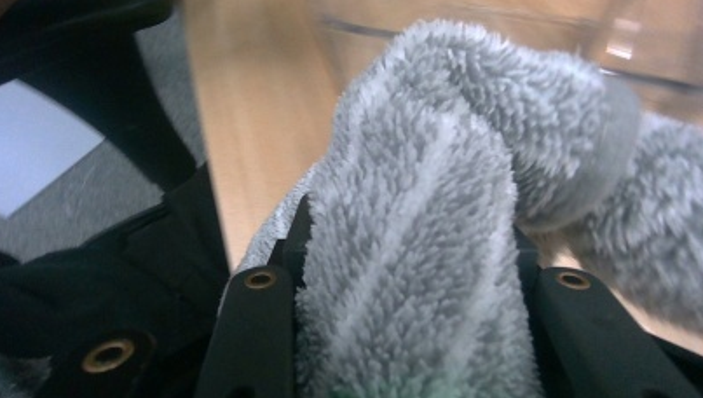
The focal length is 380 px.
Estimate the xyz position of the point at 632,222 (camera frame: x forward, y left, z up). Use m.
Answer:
(0.085, -0.065, -0.005)

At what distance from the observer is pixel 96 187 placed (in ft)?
3.400

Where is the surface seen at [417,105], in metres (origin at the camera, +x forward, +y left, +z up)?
(0.077, -0.014, 0.019)

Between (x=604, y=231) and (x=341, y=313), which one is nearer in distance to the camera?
(x=341, y=313)

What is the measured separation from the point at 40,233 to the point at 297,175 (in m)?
1.132

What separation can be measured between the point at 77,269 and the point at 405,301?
1.014 feet

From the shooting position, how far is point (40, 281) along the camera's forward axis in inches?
10.93

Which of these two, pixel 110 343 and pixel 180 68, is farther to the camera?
pixel 180 68

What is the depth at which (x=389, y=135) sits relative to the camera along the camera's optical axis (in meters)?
0.076

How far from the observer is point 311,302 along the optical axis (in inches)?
2.78

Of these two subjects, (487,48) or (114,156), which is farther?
(114,156)

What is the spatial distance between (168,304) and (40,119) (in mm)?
969

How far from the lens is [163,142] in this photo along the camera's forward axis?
0.400m

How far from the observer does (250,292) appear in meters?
0.071

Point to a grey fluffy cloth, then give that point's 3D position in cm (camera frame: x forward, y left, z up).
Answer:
(461, 177), at (7.1, -2.1, 0.4)

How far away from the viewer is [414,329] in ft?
0.202

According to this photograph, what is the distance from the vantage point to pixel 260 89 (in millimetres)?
250

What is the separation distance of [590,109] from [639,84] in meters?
0.165
